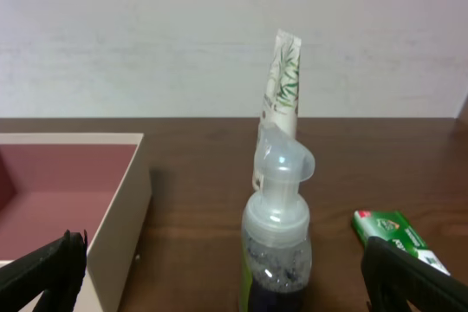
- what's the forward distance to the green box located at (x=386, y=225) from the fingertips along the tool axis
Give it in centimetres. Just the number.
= 17.1
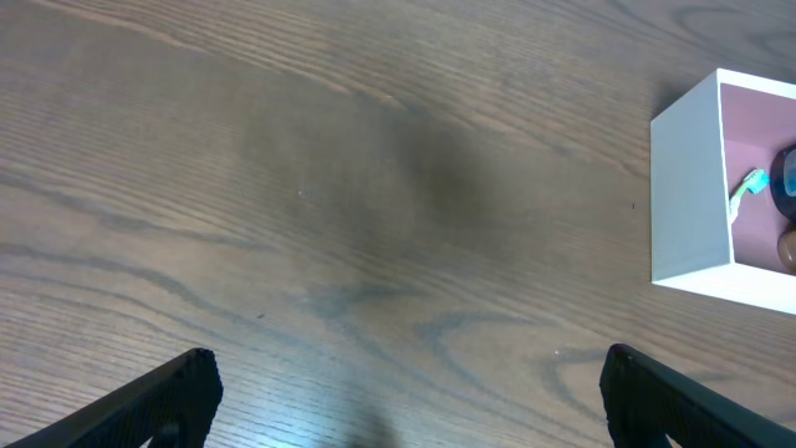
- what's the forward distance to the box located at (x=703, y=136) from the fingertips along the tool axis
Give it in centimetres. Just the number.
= 29.2
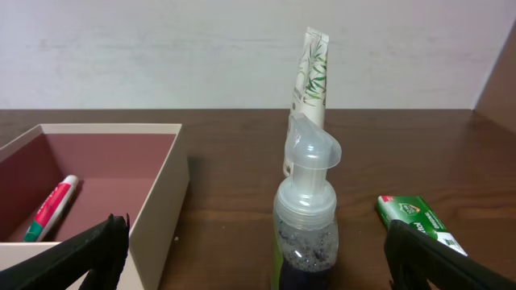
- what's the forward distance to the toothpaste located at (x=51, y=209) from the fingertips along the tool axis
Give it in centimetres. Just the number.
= 17.1
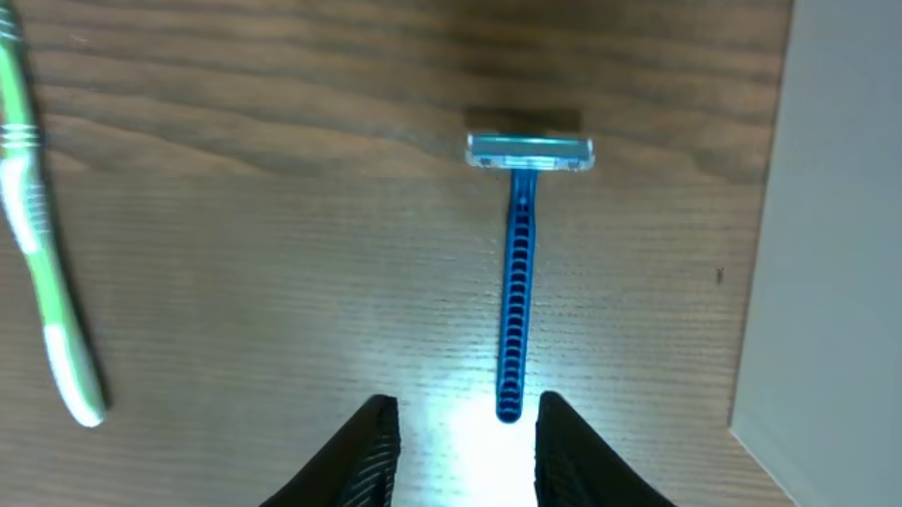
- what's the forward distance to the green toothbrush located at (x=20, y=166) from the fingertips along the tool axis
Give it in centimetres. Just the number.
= 10.3
